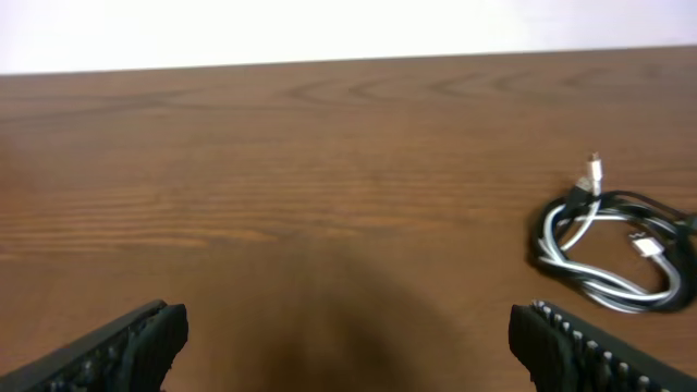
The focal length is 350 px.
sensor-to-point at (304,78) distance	20 in.
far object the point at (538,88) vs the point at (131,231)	The point at (538,88).
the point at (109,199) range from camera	14 in.
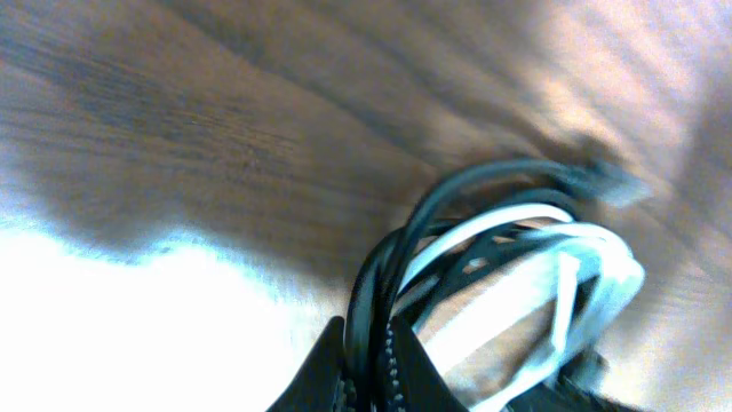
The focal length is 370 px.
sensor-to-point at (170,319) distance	4 in.
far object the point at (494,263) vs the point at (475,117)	The point at (494,263).
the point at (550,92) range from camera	4 in.
